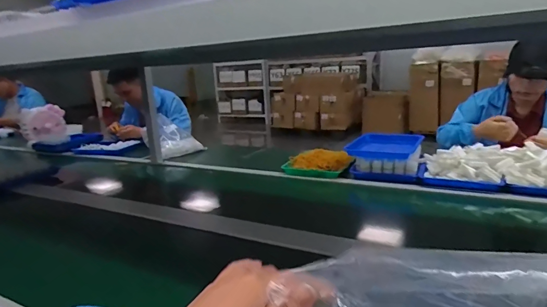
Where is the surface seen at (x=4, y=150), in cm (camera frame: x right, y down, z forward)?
(-152.5, -1.6, 203.9)

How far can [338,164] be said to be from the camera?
1329 mm

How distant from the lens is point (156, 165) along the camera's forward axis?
5.498 feet

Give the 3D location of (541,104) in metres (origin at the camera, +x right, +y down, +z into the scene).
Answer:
(0.998, -0.182, 1.340)

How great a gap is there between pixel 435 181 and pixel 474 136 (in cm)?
35.7

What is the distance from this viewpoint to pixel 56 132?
7.447 feet

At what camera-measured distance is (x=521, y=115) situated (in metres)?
1.357

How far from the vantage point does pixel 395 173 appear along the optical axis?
1.239m

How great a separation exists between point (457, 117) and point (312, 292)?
5.143ft

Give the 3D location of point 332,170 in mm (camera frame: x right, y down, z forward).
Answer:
(218, 64, 1325)

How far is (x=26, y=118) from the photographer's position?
1954 millimetres

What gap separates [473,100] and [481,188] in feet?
1.814

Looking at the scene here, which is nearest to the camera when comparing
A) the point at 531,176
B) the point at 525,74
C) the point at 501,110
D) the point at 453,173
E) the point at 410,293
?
the point at 410,293

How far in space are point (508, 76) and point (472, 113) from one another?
7.70 inches

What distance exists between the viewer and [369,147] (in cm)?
144.4

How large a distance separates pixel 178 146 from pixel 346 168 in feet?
2.678

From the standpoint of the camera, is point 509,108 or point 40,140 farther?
point 40,140

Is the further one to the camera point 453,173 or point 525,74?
point 525,74

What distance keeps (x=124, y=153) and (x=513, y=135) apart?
5.805 ft

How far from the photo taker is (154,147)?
1.693 meters

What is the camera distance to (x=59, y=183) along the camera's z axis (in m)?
1.545

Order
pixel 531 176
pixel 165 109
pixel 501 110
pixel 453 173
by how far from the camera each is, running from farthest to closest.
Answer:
pixel 165 109 → pixel 501 110 → pixel 453 173 → pixel 531 176
